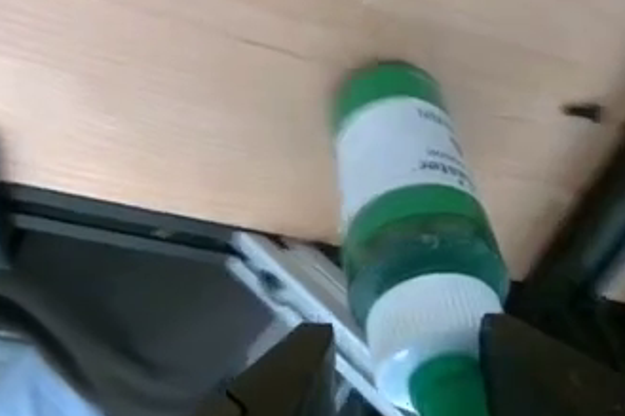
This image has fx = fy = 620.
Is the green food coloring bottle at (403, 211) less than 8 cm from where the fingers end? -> Yes.
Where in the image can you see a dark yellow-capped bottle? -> Dark yellow-capped bottle not found.
